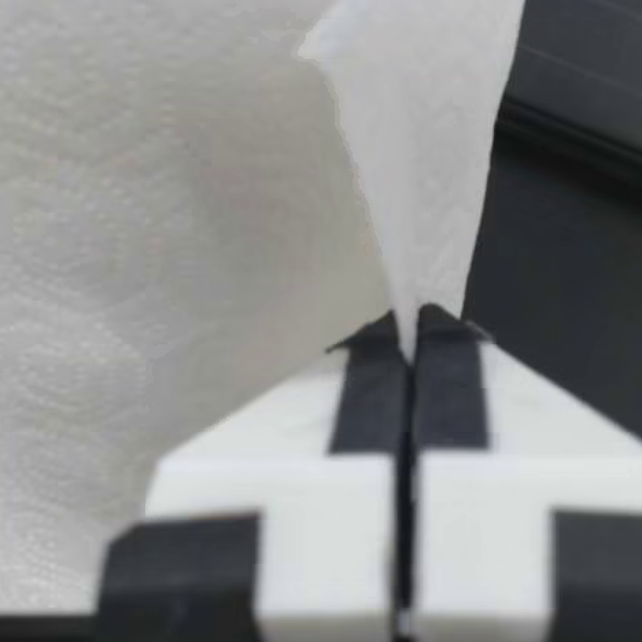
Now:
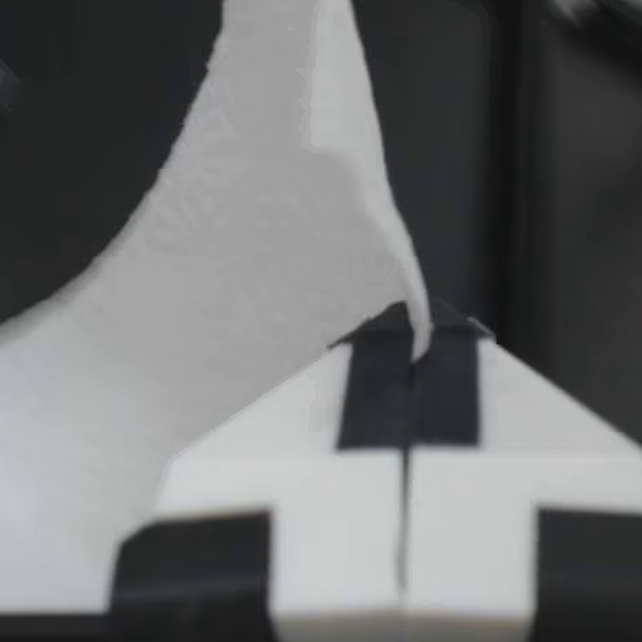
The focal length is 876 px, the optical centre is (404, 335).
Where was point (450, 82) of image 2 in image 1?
out of view
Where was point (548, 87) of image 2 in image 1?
out of view
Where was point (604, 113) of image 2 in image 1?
out of view
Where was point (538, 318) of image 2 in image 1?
out of view
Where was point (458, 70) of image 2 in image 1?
out of view
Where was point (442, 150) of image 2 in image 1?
out of view
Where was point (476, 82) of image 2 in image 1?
out of view
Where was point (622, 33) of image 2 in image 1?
out of view
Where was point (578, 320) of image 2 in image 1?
out of view
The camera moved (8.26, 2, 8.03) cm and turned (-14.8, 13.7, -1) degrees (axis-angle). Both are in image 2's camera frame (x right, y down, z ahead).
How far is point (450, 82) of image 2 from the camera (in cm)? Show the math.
In image 1: out of view, so can't triangulate
Depth by eye: about 47.7 cm
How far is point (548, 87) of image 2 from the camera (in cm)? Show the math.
In image 1: out of view, so can't triangulate
Depth by eye: about 51.1 cm
